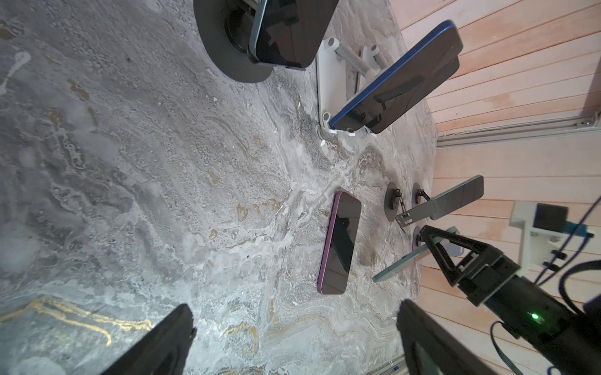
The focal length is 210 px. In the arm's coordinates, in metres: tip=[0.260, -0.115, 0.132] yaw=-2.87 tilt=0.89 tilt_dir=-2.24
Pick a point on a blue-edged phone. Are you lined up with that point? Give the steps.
Blue-edged phone: pixel (428, 64)
Spot straight below the gripper: (191, 258)
Offset right in the image ≈ 0.197 m
Offset up in the image ≈ 0.183 m
Image right, in the arm's axes = (cos(yaw), sin(yaw)) = (cos(-2.87), sin(-2.87)) = (-0.963, -0.268)
Image up, in the arm's axes = (-sin(yaw), cos(yaw)) = (0.268, -0.963)
Move = offset right · image right + offset up · image up = 0.197 · (-0.963, -0.268) + 0.183 · (0.268, -0.963) = (-0.141, -0.229) m
New position = tip + move = (0.260, -0.115) + (-0.141, -0.229) = (0.119, -0.344) m
Distance to move = √((-0.141)² + (-0.229)²) = 0.269 m
Lined up (within 0.02 m)? 0.269 ≥ 0.02, so no
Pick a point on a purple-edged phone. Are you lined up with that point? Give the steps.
Purple-edged phone: pixel (335, 270)
Spot straight below the gripper: (191, 258)
Offset right in the image ≈ 0.204 m
Offset up in the image ≈ -0.057 m
Image right, in the arm's axes = (cos(yaw), sin(yaw)) = (cos(-2.87), sin(-2.87)) = (-0.963, -0.268)
Image up, in the arm's axes = (-sin(yaw), cos(yaw)) = (0.268, -0.963)
Move = offset right · image right + offset up · image up = 0.204 · (-0.963, -0.268) + (-0.057) · (0.268, -0.963) = (-0.212, 0.000) m
New position = tip + move = (0.260, -0.115) + (-0.212, 0.000) = (0.048, -0.115) m
Distance to move = √((-0.212)² + 0.000²) = 0.212 m
Lined up (within 0.02 m)? 0.212 ≥ 0.02, so no
